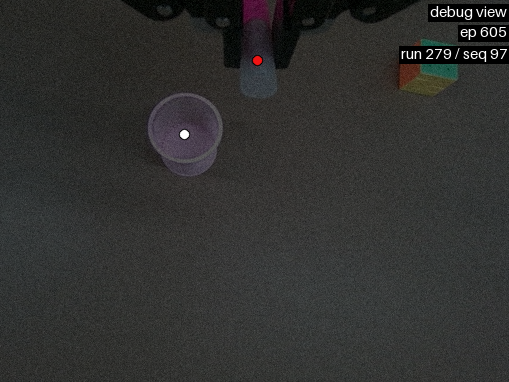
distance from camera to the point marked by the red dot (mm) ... 154
